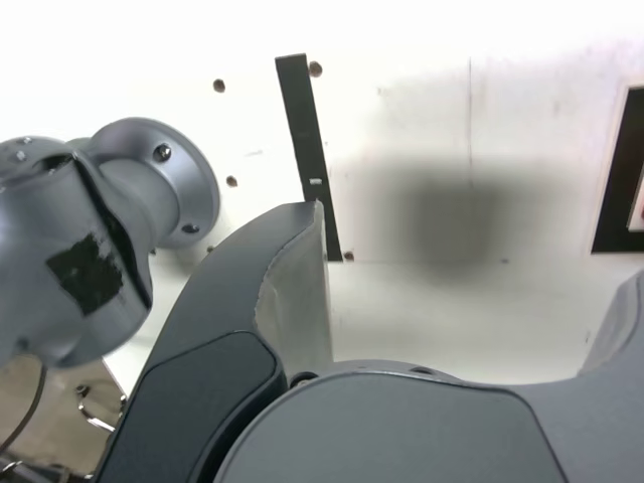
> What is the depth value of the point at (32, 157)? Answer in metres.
0.183 m
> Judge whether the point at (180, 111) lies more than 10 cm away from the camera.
Yes
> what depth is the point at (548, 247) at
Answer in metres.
0.264 m
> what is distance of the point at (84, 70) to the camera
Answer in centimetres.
26.5 cm
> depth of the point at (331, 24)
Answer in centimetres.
22.0 cm
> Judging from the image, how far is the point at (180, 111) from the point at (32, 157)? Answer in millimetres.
104 mm
